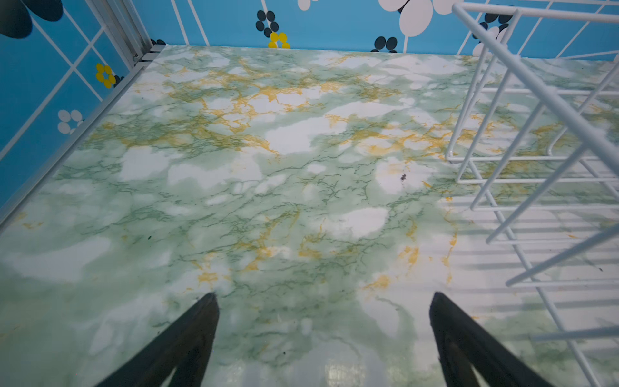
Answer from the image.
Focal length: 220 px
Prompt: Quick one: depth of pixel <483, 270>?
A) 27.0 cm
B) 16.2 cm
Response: B)

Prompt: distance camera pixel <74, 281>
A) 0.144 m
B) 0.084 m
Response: A)

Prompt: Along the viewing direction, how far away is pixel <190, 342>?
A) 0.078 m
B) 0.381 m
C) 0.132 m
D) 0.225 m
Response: A)

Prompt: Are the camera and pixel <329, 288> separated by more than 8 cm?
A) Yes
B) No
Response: A)

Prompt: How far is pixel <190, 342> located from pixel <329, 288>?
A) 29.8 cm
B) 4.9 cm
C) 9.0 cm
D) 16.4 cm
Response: C)

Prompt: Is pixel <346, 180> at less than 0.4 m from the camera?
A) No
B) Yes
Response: B)

